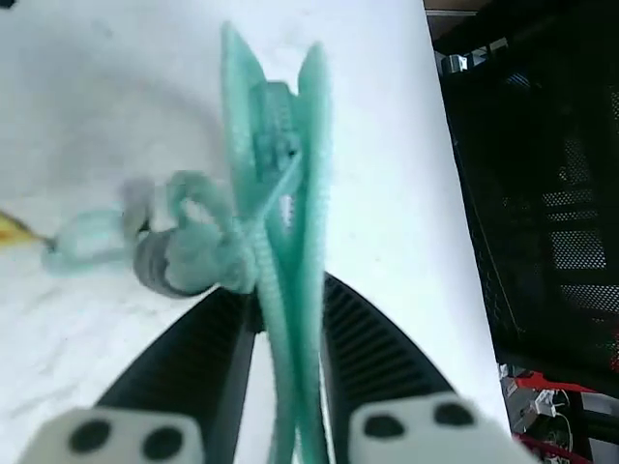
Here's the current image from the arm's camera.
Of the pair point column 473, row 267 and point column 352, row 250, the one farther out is point column 473, row 267.
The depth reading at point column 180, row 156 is 28cm.
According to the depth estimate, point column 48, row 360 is 22cm from the camera.
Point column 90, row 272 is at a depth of 24cm.
